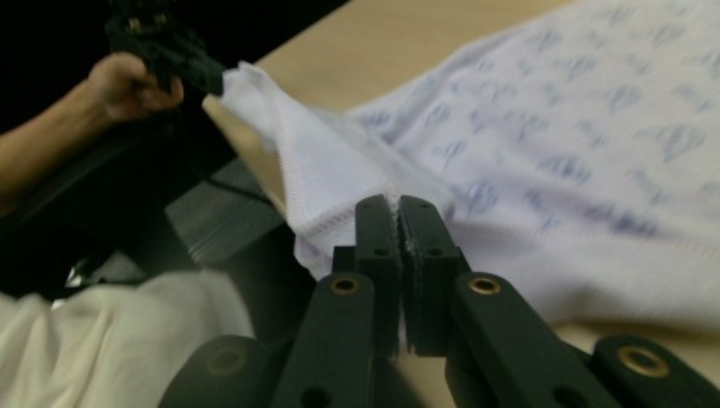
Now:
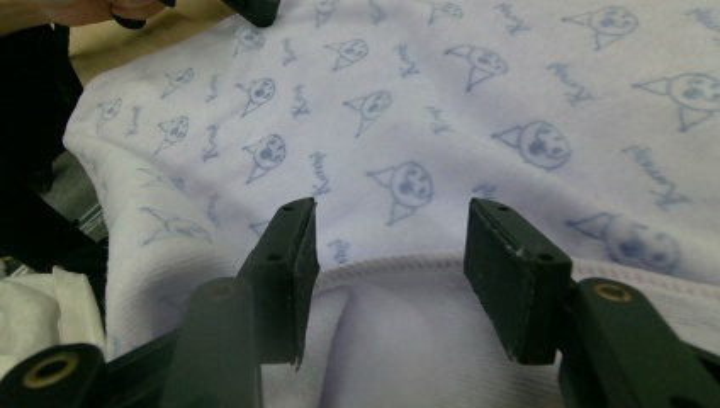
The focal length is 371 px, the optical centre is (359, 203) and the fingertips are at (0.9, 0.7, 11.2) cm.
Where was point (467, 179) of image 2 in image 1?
[520, 189]
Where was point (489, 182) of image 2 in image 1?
[535, 191]
